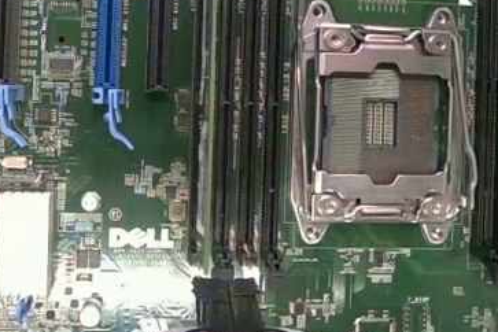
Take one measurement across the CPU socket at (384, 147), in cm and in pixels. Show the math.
Actual span ≈ 8.4 cm
Edges: (384, 26), (384, 221)
Span in the image = 221 − 26 = 195 px
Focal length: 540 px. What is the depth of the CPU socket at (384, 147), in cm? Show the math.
Depth = focal length × actual span ÷ span in the image = 540 × 8.4 ÷ 195 = 23.3 cm
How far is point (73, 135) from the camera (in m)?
0.22
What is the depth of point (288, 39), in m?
0.23
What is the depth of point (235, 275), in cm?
22.2
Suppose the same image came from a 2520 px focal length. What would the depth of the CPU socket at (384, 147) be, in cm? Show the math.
Depth = focal length × actual span ÷ span in the image = 2520 × 8.4 ÷ 195 = 108.6 cm
